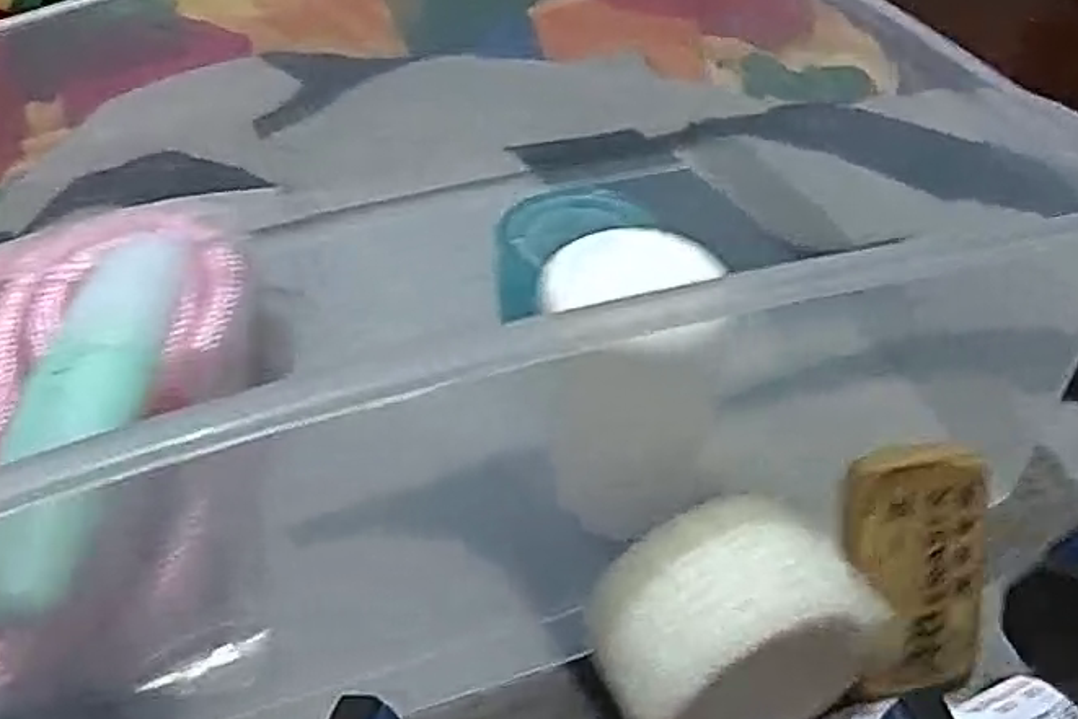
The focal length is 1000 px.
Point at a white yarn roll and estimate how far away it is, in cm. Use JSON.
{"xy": [729, 628], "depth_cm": 13.0}
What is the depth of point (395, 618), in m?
0.132
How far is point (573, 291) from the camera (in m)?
0.150
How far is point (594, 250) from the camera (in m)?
0.157
